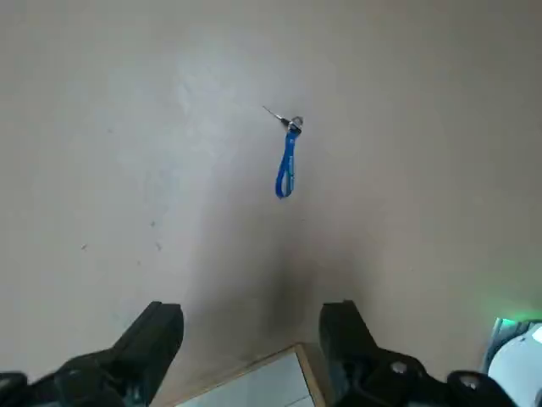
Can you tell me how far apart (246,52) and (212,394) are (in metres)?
0.505

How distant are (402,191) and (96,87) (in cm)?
47.2

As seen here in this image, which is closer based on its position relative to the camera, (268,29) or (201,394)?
(268,29)

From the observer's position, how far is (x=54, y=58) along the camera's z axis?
1.416 feet

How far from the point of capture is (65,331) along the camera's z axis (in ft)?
1.586

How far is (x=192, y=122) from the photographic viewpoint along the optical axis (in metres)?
0.465

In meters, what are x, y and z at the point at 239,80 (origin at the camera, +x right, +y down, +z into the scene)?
(-0.049, -0.179, 0.465)

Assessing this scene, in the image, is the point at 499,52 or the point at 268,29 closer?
the point at 268,29

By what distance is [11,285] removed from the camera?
0.465 m

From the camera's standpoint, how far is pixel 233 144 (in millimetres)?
476

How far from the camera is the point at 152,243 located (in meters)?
0.481

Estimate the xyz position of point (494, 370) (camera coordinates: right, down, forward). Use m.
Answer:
(0.386, 0.287, 0.569)

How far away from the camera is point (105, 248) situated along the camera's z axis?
47.4 centimetres

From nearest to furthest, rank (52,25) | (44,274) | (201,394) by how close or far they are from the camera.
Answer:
(52,25) < (44,274) < (201,394)

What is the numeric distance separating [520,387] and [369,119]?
0.546 m

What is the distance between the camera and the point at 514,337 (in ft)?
1.911

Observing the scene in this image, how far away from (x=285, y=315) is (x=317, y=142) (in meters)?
0.277

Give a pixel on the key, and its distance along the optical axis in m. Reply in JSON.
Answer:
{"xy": [285, 160], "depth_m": 0.488}
